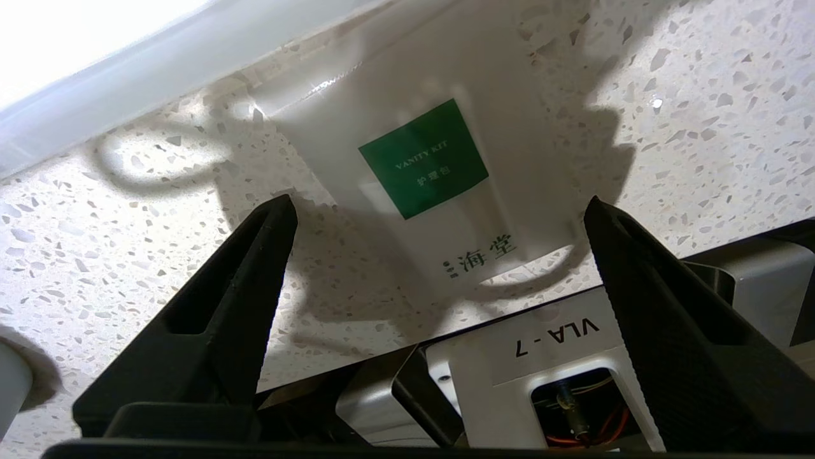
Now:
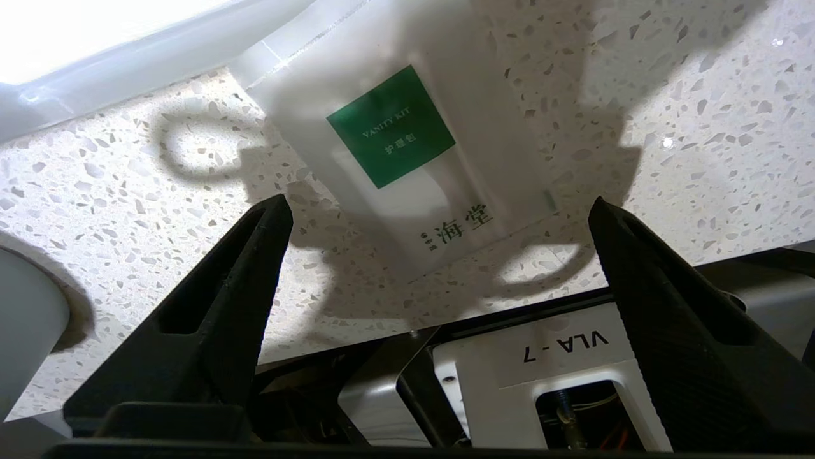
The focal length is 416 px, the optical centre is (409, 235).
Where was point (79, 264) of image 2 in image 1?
[31, 326]
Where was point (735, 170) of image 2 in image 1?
[701, 165]
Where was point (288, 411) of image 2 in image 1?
[288, 424]
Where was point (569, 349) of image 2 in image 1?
[560, 340]
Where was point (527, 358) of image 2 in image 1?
[519, 352]
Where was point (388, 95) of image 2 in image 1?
moved
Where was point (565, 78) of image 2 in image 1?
[507, 92]
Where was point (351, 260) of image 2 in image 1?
[313, 293]
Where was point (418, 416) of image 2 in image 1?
[418, 416]
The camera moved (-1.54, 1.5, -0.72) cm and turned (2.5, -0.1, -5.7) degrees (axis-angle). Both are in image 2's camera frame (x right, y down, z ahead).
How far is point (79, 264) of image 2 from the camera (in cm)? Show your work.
Same point in image 1: (31, 326)
Lens distortion: small
Without the rotation = (31, 326) rotated by (-2.5, 0.1, 5.7) degrees = (21, 307)
Shift in x = 21 - 79 = -58 px
Pixels from centre = 21 - 409 = -388 px
Depth = (focal length * move right - pixels from centre * move ahead) / shift = (416 * (-1.54) - (-388) * (-0.72)) / (-58) = (-640.64 - 279.36) / (-58) = -920 / (-58) = 15.9 cm
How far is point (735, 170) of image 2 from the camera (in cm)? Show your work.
Same point in image 1: (701, 165)
Lens distortion: small
Without the rotation = (701, 165) rotated by (-2.5, 0.1, 5.7) degrees = (705, 213)
Shift in y = 213 - 170 = 43 px
Pixels from centre = 213 - 235 = -22 px
Depth = (focal length * move down - pixels from centre * move ahead) / shift = (416 * 1.5 - (-22) * (-0.72)) / 43 = (624 - 15.84) / 43 = 608.16 / 43 = 14.1 cm
